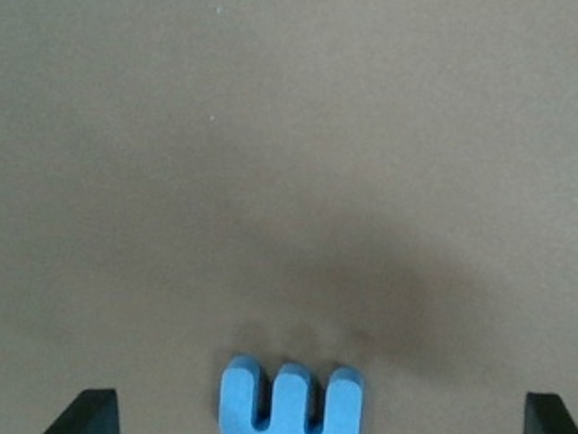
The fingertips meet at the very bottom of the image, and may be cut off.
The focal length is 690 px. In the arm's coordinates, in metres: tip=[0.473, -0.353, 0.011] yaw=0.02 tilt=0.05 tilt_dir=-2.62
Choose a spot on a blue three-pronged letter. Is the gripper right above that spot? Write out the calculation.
Blue three-pronged letter: at (292, 409)
Where the gripper would land: (325, 412)
Error right in the image ≈ -0.008 m
Error up in the image ≈ 0.001 m
Image right, in the arm's axes = (cos(yaw), sin(yaw)) = (cos(0.02), sin(0.02)) = (1.000, 0.020)
Image up, in the arm's axes = (-sin(yaw), cos(yaw)) = (-0.020, 1.000)
Move = error right · image right + error up · image up = -0.008 · (1.000, 0.020) + 0.001 · (-0.020, 1.000) = (-0.008, 0.001) m
Goal = tip + move = (0.473, -0.353) + (-0.008, 0.001) = (0.465, -0.352) m
Distance to move = √((-0.008)² + 0.001²) = 0.008 m
Lined up (within 0.02 m)? 0.008 < 0.02, so yes
